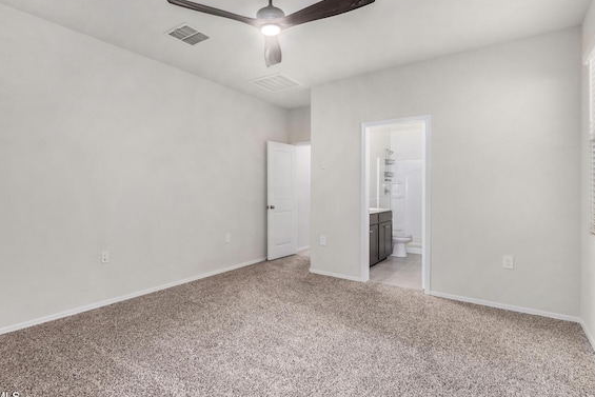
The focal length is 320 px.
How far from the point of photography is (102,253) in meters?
3.13

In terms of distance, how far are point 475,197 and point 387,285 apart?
4.63 feet

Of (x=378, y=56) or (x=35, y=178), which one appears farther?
(x=378, y=56)

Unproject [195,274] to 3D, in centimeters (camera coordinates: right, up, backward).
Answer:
(-131, -97, -409)

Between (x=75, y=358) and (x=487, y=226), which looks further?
(x=487, y=226)

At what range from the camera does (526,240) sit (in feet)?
10.4

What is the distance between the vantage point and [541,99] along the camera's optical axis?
3.06m

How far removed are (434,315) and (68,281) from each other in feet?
11.0

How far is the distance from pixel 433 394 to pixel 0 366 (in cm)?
268

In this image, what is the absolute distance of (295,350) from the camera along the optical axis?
234 centimetres

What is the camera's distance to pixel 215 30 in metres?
2.87

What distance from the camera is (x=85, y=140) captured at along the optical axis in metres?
2.98

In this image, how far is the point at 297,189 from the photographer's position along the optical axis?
5844 mm

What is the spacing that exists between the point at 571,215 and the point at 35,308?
186 inches

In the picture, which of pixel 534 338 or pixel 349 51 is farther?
pixel 349 51

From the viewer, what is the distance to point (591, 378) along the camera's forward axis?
6.80 ft

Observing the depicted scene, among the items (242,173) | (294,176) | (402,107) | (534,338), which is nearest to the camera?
(534,338)

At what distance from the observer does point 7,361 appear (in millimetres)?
2078

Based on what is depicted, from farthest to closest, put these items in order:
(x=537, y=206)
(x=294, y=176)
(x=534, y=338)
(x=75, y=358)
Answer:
(x=294, y=176) > (x=537, y=206) > (x=534, y=338) > (x=75, y=358)

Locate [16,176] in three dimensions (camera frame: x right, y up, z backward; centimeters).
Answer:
(-231, 18, -253)

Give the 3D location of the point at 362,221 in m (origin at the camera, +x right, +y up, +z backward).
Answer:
(0.81, -0.29, -4.10)

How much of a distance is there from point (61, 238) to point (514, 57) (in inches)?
179

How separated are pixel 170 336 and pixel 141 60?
284 cm
